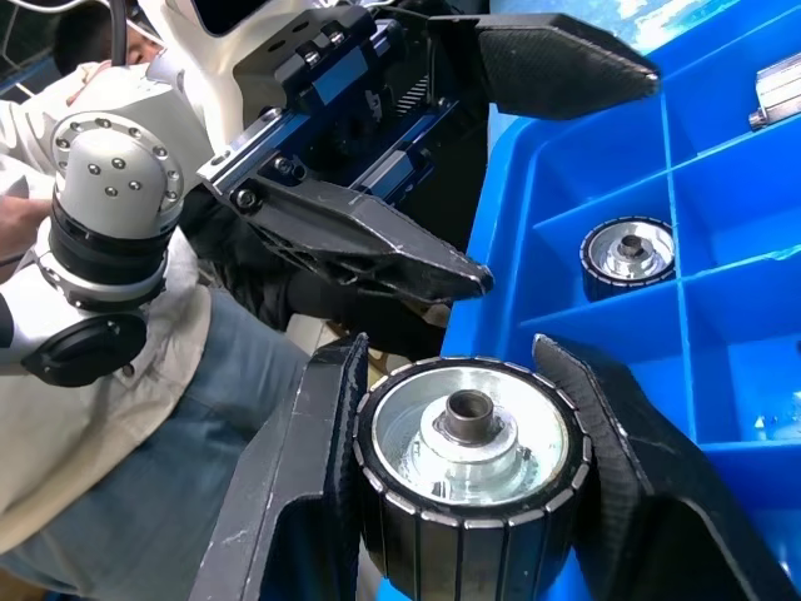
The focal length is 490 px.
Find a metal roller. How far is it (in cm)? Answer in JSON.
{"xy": [473, 451], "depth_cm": 6.8}
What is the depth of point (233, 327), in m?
0.66
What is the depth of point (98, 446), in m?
0.51
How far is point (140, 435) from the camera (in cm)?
53.0
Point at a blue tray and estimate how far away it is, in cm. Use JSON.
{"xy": [707, 338], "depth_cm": 14.3}
